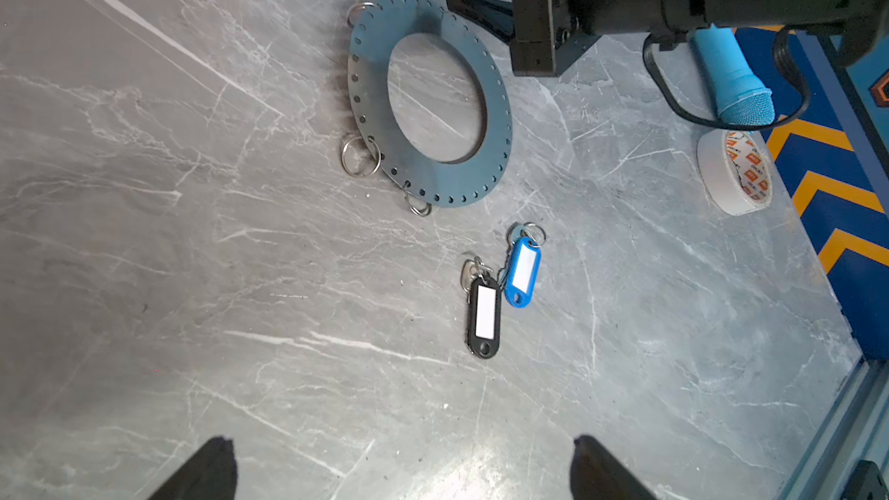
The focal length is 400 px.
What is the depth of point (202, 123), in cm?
21.0
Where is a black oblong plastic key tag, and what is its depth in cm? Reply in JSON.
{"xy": [484, 300], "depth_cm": 25.8}
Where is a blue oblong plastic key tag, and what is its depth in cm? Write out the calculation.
Location: (524, 255)
Opposite edges: (514, 307), (529, 239)
Size in the image = sqrt((529 - 514)^2 + (307 - 239)^2) = 70 px
Physical size ≈ 4.6 cm
Depth = focal length * physical size / size in the image = 400 * 4.6 / 70 = 26.3 cm
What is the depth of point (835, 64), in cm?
53.1
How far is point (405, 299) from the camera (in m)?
0.237
